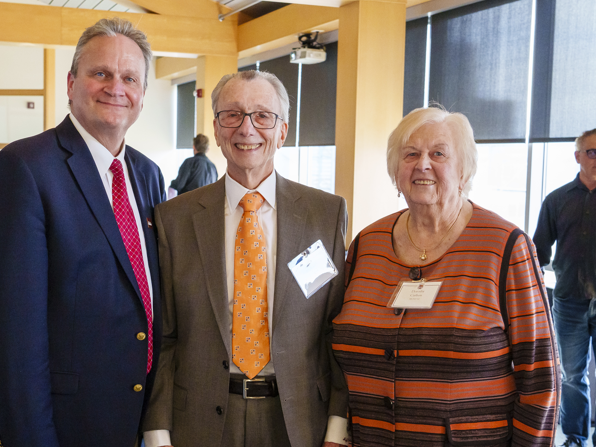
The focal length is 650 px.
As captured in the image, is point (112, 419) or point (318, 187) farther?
point (318, 187)

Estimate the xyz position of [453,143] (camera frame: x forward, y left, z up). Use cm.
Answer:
(176, -41, 21)

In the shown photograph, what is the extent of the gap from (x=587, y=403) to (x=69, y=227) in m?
3.50

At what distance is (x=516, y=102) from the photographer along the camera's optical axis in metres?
5.75

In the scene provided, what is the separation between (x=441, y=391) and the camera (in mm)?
1607

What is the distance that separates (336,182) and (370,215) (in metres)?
0.50

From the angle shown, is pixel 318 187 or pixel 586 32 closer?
pixel 586 32

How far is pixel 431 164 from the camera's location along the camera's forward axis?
5.73 ft

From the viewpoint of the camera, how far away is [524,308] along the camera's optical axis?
1.59 m

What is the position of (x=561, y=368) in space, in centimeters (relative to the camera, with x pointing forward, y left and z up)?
(393, -155, -85)

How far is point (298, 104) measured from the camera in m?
9.64

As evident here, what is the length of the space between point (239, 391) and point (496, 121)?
4.90 m

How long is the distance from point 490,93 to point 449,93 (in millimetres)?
574

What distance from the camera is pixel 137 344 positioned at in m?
1.65

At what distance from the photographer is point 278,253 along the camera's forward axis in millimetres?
1746

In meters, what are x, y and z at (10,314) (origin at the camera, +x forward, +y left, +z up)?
(1.47, 0.67, -0.21)

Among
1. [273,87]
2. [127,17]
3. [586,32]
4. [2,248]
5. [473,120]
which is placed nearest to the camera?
[2,248]

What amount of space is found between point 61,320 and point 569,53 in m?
4.79

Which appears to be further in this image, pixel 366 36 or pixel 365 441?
pixel 366 36

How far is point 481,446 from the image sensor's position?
5.34ft

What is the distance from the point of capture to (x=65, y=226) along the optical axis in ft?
5.11

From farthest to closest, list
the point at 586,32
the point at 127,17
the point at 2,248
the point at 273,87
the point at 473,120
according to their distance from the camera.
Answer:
1. the point at 127,17
2. the point at 473,120
3. the point at 586,32
4. the point at 273,87
5. the point at 2,248

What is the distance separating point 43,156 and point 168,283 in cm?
47
